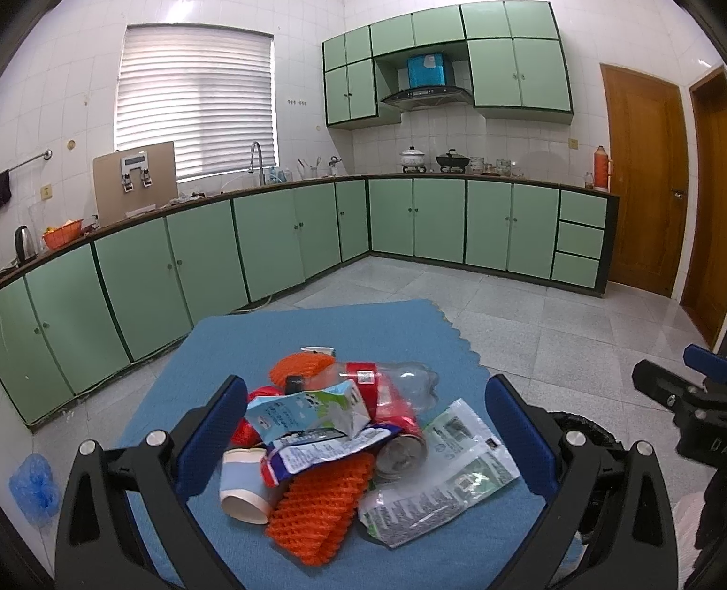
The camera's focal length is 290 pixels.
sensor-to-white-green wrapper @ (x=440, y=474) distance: 24cm
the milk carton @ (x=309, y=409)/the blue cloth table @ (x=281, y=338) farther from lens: the blue cloth table
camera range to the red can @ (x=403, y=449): 23cm
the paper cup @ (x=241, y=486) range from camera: 20cm
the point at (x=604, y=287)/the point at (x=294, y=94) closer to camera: the point at (x=604, y=287)
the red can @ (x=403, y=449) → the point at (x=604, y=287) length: 221cm
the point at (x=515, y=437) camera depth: 8cm
